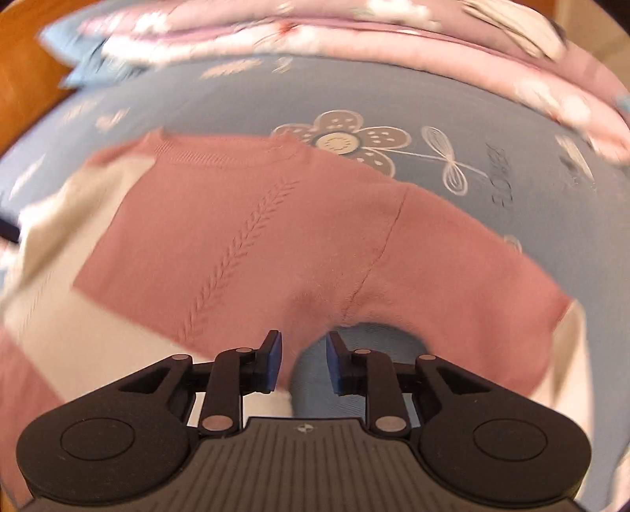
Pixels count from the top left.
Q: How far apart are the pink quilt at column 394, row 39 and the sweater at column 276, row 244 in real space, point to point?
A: 575 millimeters
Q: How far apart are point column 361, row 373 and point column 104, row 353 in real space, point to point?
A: 181 millimeters
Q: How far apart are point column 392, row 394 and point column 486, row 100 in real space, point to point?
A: 503 millimeters
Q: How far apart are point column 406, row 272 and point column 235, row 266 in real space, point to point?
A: 112 millimeters
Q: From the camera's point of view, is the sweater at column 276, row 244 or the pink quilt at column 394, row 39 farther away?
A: The pink quilt
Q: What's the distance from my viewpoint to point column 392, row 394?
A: 69 millimeters
